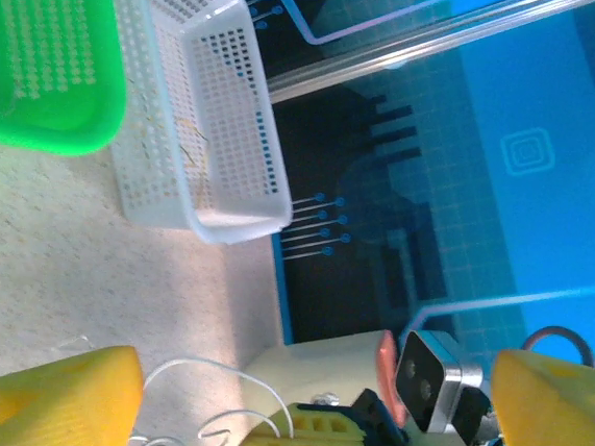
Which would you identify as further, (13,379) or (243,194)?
(243,194)

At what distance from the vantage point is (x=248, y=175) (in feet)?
1.953

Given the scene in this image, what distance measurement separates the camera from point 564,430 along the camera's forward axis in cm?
6.5

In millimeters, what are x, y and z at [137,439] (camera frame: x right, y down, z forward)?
(-148, 200, 377)

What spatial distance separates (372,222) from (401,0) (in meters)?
0.391

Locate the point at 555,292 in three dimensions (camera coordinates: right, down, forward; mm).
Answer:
(418, 112, 639)

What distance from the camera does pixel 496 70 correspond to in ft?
2.373

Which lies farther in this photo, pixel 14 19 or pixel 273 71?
pixel 273 71

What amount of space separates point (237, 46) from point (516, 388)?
60.5 cm

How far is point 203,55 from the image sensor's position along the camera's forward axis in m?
0.598

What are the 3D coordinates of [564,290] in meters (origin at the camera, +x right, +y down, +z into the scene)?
(0.430, 0.108, 0.635)

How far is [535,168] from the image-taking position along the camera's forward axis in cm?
67.6

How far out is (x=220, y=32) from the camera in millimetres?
594

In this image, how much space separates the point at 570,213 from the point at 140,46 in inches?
26.29

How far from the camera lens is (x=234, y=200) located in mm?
596

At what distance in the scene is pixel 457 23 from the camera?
733mm

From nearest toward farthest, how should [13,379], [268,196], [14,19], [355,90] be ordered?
[13,379], [14,19], [268,196], [355,90]

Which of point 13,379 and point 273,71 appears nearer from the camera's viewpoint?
point 13,379

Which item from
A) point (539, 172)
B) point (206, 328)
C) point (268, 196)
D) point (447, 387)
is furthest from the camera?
point (539, 172)

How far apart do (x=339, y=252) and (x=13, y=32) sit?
0.592 meters

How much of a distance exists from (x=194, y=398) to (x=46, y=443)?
1.483 feet

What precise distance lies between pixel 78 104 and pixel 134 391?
0.282 metres

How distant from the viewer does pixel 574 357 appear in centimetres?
61.7
